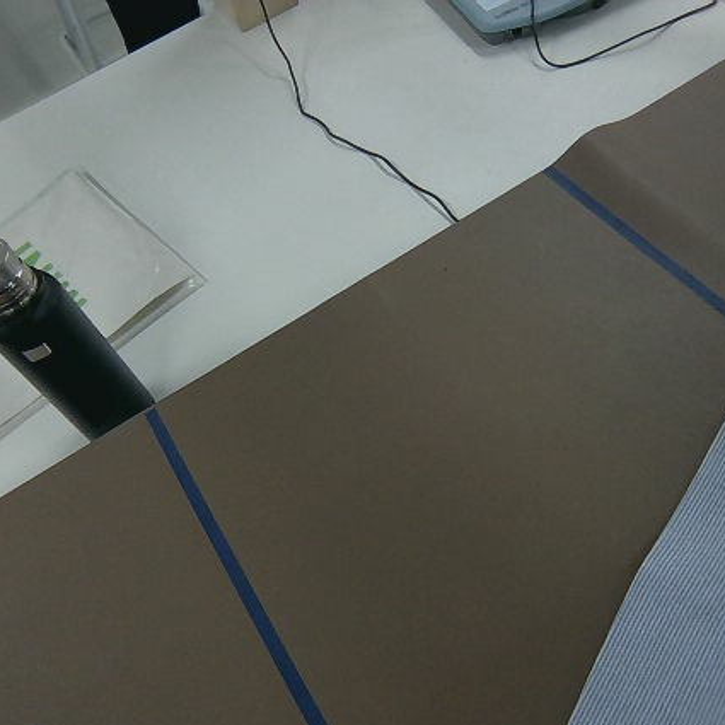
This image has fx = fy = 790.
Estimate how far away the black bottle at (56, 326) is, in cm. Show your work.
Actual span ≈ 6.7 cm
Opposite edges: (16, 367), (78, 305)
Apparent span = √((78 − 16)² + (367 − 305)²) = 88 px
Distance = focal length × actual span ÷ apparent span = 790 × 6.7 ÷ 88 = 60.1 cm
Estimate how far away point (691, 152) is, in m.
0.681
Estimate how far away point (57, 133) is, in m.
1.041
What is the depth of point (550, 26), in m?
0.984
